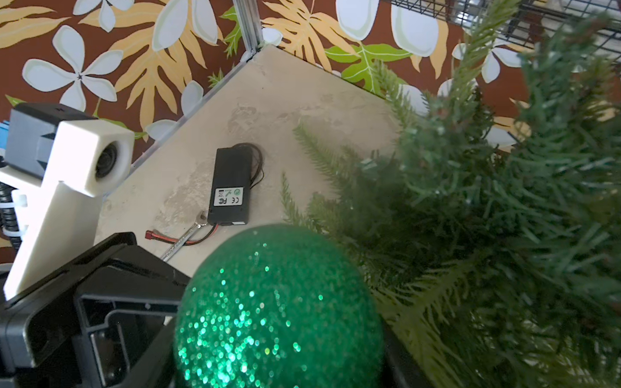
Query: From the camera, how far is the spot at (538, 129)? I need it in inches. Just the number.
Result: 4.7
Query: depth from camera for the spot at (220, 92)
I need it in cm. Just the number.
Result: 63.0
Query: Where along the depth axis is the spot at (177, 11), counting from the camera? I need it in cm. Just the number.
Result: 51.8
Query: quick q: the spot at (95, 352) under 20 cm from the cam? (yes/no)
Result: yes
